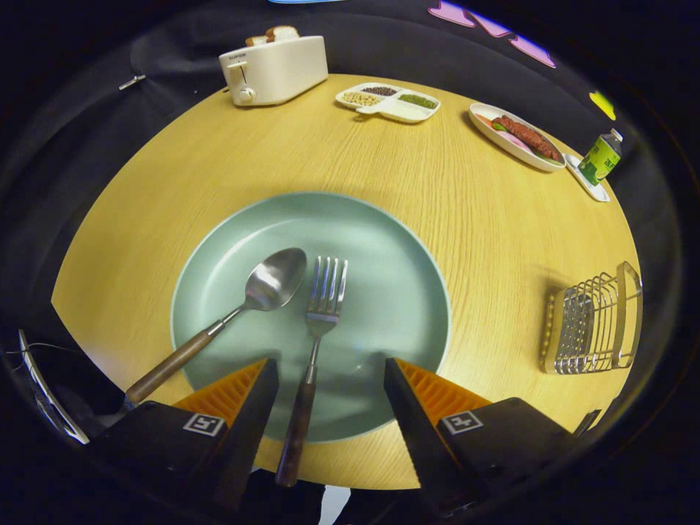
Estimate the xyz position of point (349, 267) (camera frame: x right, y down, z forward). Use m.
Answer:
(0.000, 0.004, 0.183)

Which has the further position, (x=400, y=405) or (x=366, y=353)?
(x=366, y=353)

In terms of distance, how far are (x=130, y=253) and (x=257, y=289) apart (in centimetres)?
19.2

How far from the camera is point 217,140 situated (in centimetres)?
27.5

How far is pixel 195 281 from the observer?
16.1cm

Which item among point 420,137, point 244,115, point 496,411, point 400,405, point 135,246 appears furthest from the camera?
point 244,115

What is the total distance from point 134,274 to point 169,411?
21.2cm

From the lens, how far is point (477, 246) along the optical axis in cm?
19.8

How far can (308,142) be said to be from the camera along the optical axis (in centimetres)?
26.1

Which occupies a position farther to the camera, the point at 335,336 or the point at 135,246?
the point at 135,246

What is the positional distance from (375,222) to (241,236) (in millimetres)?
109

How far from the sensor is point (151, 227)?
205mm

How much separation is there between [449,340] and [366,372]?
0.063 meters

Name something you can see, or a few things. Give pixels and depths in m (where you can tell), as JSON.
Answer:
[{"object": "green bottle", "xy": [599, 157]}, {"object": "fork", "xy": [317, 321], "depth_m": 0.164}, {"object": "white toaster", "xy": [273, 69]}, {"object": "spoon", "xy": [240, 310], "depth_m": 0.164}, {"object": "wire cutlery holder", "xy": [590, 324]}, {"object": "pale green plate", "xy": [386, 240], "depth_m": 0.186}]

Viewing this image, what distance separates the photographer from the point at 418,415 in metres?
0.079

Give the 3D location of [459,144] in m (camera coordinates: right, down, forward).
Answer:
(0.157, -0.192, 0.274)

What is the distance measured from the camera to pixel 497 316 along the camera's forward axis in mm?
172

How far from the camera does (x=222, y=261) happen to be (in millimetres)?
175
